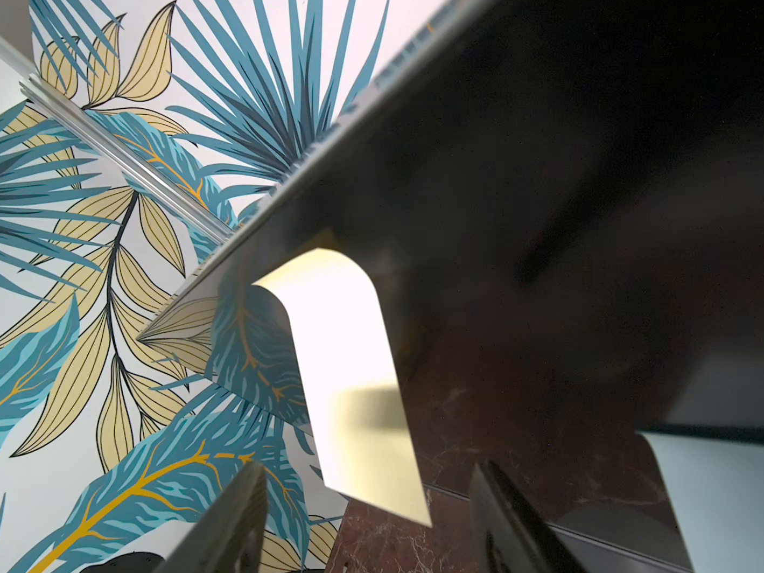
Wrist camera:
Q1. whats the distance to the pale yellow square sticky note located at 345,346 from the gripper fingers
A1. The pale yellow square sticky note located at 345,346 is 3.4 cm away.

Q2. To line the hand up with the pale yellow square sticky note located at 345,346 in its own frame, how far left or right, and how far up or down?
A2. The sideways and vertical offset from the gripper's axis to the pale yellow square sticky note located at 345,346 is 0.7 cm to the left and 2.1 cm up.

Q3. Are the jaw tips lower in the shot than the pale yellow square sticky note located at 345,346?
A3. Yes.

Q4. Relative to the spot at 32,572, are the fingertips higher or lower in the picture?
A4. The fingertips are higher in the picture.

